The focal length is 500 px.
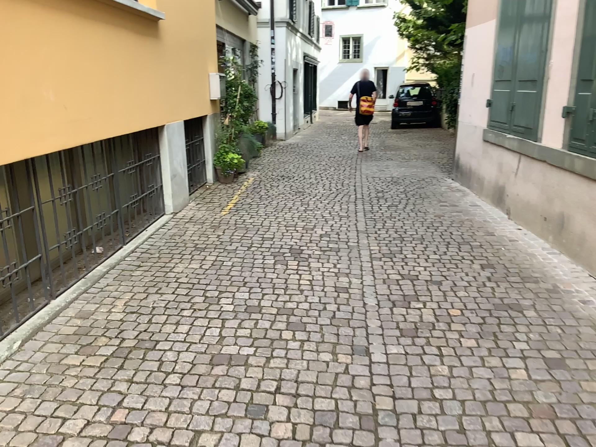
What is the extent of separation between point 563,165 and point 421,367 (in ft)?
8.62

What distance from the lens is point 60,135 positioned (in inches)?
125

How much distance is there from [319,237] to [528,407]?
9.10 ft

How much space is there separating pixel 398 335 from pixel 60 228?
241 cm

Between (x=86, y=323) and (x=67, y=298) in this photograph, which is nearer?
(x=86, y=323)

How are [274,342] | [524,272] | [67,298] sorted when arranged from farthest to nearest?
[524,272] > [67,298] > [274,342]

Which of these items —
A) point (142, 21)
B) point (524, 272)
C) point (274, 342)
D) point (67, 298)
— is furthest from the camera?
point (142, 21)

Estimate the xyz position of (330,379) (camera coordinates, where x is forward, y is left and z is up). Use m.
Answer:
(2.55, -0.19, -0.80)

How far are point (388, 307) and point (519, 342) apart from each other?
2.73 ft

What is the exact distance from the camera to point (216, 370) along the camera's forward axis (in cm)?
260

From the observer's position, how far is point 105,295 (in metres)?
3.44

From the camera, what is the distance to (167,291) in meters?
3.55

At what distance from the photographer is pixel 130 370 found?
258 centimetres

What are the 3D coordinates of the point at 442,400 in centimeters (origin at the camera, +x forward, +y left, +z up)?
(237, -71, -85)

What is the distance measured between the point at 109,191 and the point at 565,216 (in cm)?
383

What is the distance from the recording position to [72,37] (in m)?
3.29

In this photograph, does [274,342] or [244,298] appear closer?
[274,342]

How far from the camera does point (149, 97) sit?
4777 mm

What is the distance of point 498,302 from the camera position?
3.37m

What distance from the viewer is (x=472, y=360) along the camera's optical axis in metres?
2.69

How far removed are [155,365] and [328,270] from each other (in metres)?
1.76

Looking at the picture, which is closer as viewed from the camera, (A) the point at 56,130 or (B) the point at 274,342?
(B) the point at 274,342

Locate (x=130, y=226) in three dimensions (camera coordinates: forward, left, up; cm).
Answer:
(454, 149, -2)
